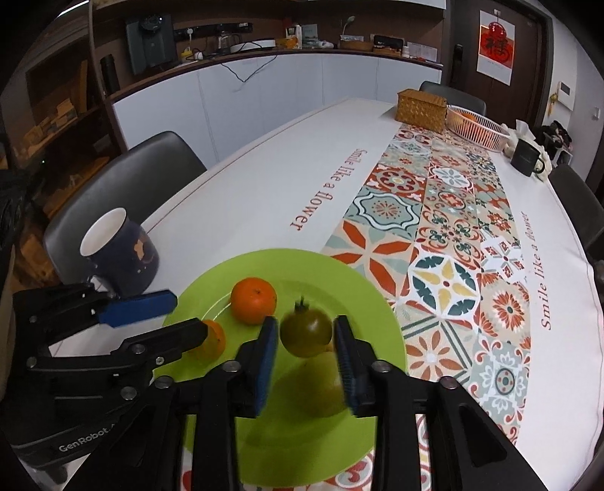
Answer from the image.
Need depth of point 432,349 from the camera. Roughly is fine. Its depth is about 183 millimetres.
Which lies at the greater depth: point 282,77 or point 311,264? My answer is point 282,77.
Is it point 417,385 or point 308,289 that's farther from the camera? Point 308,289.
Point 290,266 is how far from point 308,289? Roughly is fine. My estimate is 30 millimetres.
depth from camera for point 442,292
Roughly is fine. Its depth is about 220 millimetres.
